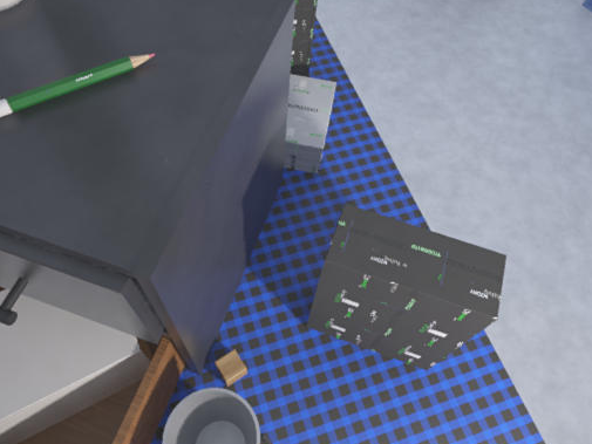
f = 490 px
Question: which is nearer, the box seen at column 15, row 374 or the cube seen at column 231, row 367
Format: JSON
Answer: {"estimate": "box"}

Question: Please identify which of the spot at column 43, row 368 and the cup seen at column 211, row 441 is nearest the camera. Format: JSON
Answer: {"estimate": "spot at column 43, row 368"}

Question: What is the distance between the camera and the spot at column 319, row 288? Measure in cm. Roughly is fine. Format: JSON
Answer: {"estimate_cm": 48}

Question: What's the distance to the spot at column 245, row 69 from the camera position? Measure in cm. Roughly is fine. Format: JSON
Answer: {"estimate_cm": 39}

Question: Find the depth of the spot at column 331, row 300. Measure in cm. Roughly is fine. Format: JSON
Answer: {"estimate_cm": 50}

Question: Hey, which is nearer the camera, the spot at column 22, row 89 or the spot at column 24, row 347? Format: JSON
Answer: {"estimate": "spot at column 22, row 89"}

